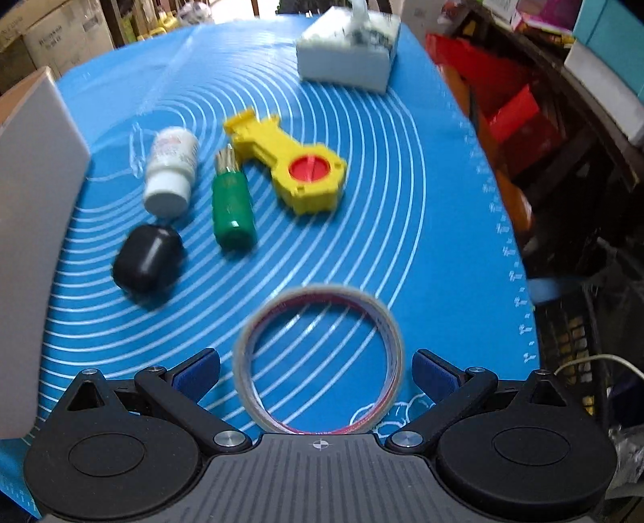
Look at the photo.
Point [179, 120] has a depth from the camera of 23.0 centimeters.
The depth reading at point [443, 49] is 63.4 centimeters.
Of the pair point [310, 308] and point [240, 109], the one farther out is point [240, 109].
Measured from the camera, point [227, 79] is 25.7 centimeters away.
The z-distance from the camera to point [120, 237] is 18.4 centimeters.
